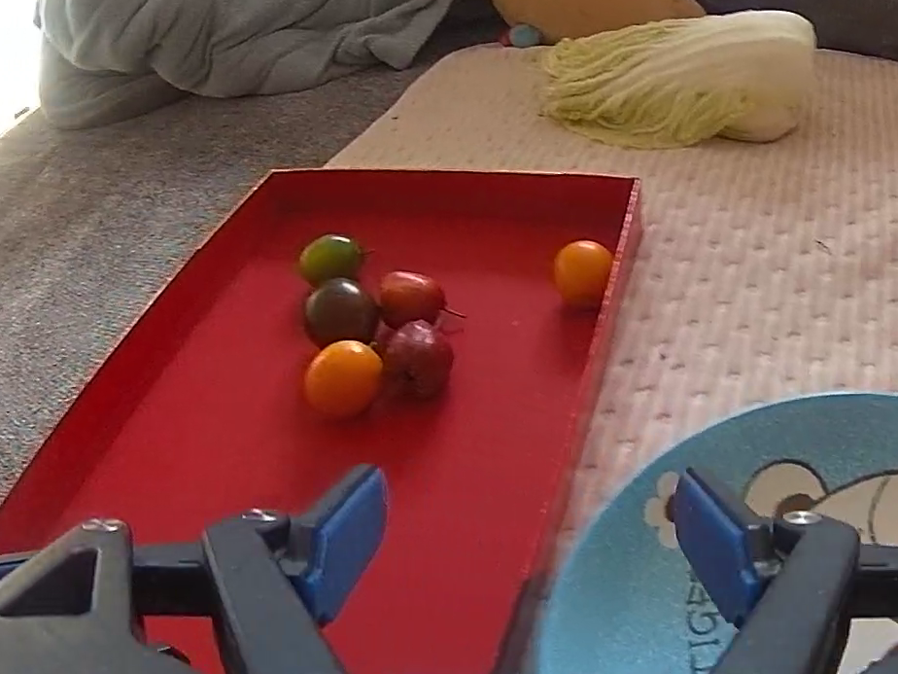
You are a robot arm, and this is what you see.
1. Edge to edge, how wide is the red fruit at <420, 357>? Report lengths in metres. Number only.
0.031
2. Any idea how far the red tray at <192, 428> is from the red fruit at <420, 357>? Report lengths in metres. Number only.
0.127
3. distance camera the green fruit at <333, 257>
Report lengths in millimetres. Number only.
386
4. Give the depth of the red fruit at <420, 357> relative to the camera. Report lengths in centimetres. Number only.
31.3
